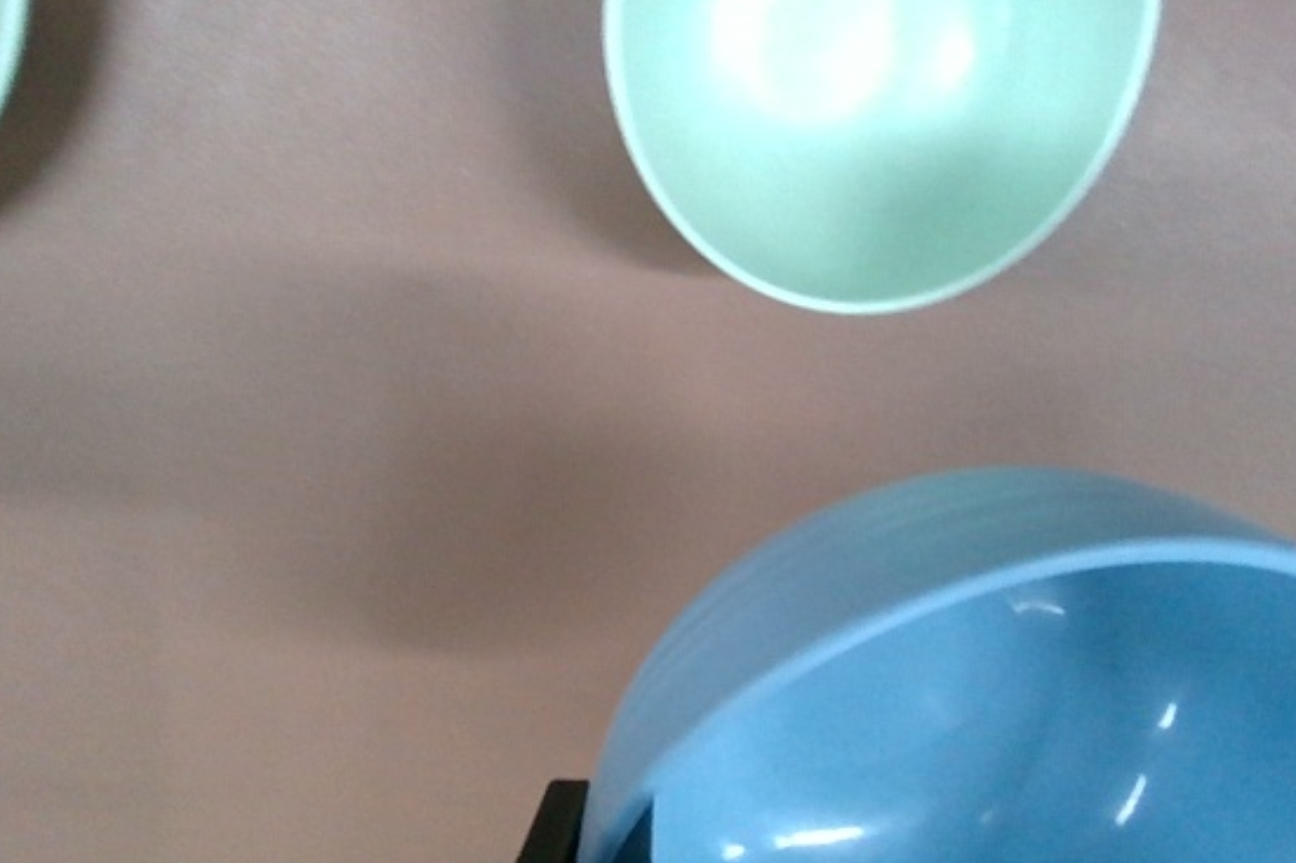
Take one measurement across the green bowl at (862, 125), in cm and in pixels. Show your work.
Real size ≈ 13.1 cm
Edge pixels: (622, 130), (1123, 130)
Size in the image = 1123 − 622 = 501 px
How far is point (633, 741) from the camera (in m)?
0.123
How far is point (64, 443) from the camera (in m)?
0.298
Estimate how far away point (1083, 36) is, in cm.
23.9
